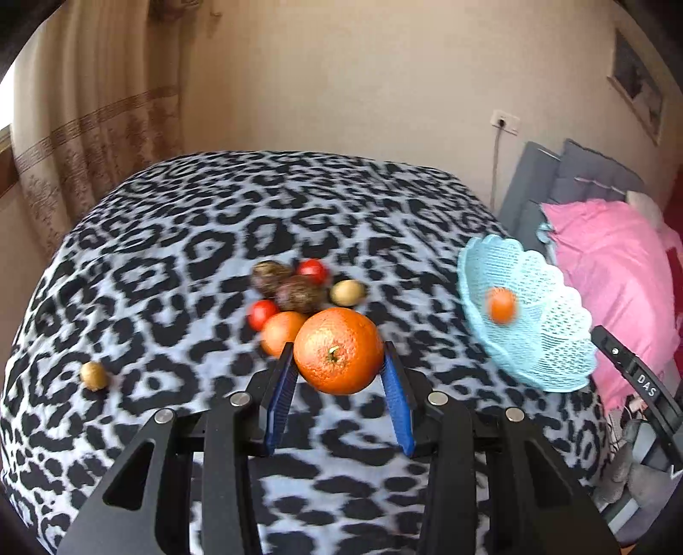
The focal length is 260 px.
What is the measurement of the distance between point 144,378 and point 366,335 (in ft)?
0.656

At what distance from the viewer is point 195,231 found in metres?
0.298

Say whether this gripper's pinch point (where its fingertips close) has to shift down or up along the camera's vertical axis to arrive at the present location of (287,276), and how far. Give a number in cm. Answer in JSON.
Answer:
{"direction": "up", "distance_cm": 4.0}

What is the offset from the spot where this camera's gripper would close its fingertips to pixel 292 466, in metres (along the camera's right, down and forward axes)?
(-0.032, 0.095, 0.020)

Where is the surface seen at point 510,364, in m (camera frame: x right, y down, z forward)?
(0.140, 0.067, 0.173)

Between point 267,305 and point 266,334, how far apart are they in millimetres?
32

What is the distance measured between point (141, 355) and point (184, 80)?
1.290m

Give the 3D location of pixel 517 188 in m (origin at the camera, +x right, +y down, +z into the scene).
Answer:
(0.961, -0.504, 1.105)

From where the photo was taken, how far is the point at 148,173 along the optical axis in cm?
39.0

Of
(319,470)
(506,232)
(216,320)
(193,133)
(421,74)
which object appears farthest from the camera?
(193,133)

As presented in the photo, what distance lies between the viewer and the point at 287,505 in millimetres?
127

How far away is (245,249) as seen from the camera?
29.1 centimetres

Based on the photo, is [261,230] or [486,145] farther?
[486,145]

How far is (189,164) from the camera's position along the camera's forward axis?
427mm

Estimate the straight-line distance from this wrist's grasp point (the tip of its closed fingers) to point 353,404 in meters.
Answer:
0.090

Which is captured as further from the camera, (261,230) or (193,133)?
(193,133)

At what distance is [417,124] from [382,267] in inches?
41.07

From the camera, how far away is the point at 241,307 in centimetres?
24.2

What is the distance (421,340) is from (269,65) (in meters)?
1.217

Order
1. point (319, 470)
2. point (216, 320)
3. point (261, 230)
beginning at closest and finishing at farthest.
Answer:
point (319, 470) < point (216, 320) < point (261, 230)

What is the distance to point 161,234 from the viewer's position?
28.1 centimetres

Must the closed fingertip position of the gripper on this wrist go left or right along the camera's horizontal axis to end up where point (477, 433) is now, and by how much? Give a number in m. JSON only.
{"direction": "right", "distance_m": 0.042}

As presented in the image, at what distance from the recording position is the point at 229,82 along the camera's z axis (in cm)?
85.7

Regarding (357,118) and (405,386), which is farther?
(357,118)

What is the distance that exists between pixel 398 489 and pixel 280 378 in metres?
0.142

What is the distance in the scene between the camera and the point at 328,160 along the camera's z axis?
19.33 inches

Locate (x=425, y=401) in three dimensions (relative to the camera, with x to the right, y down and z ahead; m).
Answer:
(0.028, 0.039, 0.076)
